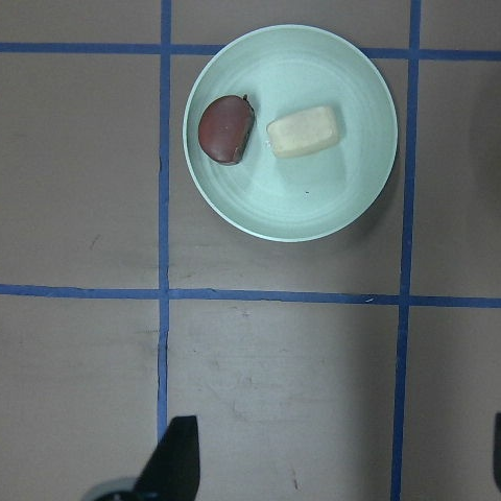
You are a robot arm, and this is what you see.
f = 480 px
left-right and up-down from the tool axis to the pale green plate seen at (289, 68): Left: 2.8 cm, then up: 20.2 cm.
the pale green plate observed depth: 46.7 cm.
